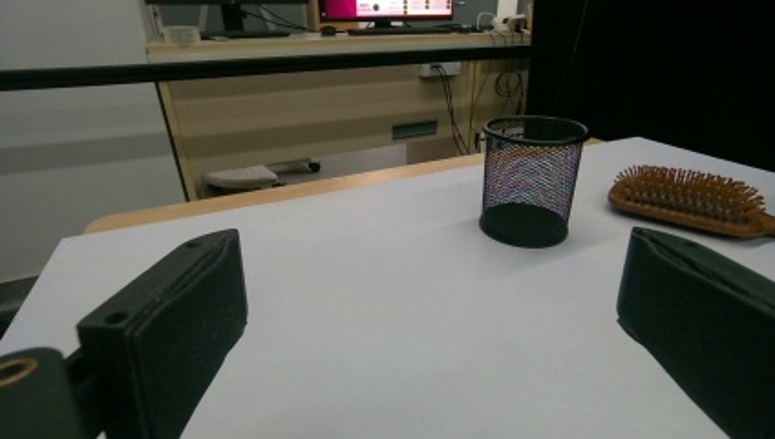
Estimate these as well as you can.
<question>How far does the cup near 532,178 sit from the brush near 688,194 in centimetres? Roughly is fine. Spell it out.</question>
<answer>eighteen centimetres</answer>
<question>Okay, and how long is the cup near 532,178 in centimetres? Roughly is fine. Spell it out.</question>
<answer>thirteen centimetres</answer>
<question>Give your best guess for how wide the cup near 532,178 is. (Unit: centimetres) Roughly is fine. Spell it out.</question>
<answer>eight centimetres</answer>
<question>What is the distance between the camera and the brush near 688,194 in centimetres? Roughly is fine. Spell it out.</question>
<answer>thirty-eight centimetres</answer>
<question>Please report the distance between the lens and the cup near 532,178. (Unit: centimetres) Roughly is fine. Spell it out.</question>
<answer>thirty-three centimetres</answer>
